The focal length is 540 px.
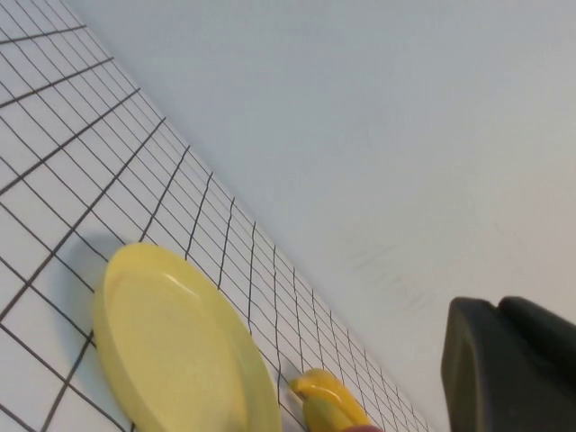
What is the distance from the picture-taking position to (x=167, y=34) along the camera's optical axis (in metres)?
0.702

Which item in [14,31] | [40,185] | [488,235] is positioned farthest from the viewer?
[488,235]

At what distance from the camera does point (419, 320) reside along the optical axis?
0.868 meters

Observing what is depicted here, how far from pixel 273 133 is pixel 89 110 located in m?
0.274

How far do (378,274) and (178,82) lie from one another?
1.317ft

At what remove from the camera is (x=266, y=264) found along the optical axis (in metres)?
0.729

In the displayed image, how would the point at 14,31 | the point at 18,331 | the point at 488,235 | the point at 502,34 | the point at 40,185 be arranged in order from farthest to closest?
1. the point at 488,235
2. the point at 502,34
3. the point at 14,31
4. the point at 40,185
5. the point at 18,331

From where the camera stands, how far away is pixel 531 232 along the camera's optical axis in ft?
2.627

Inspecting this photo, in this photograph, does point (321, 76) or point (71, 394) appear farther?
point (321, 76)

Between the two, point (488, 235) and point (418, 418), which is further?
point (418, 418)

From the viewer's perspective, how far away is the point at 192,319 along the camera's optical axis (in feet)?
1.461

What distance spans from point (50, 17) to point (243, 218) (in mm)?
336

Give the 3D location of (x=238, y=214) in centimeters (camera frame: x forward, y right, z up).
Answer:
(76.2, -6.4, 1.9)

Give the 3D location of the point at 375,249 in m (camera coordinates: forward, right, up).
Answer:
(0.817, 0.136, -0.032)

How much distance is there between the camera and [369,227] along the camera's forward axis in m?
0.803

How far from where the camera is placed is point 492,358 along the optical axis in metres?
0.085

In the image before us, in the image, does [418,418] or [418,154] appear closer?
[418,154]

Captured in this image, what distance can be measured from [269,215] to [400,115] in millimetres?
230

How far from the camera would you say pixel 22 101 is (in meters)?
0.436

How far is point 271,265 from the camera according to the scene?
2.447 feet

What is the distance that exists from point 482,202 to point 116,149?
512 mm

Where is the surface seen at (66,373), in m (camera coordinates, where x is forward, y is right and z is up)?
(0.296, -0.117, -0.078)

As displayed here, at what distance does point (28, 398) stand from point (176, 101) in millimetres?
534
